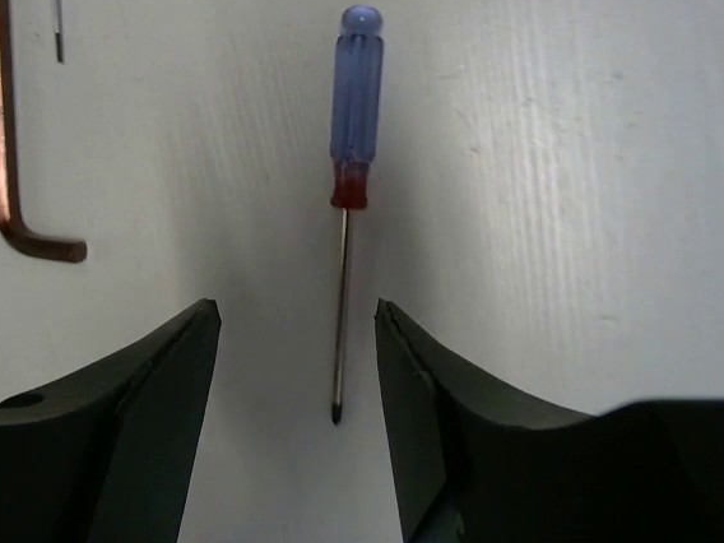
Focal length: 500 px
Q1. If the red-blue screwdriver located at 358,54 were moved to the right, would it end up farther from the gripper?
A: No
B: Yes
A1. B

Q2. With a forward move of 52 mm, do the fingertips end up short of where they'd be level with the red-blue screwdriver located at 358,54?
A: Yes
B: No
A2. A

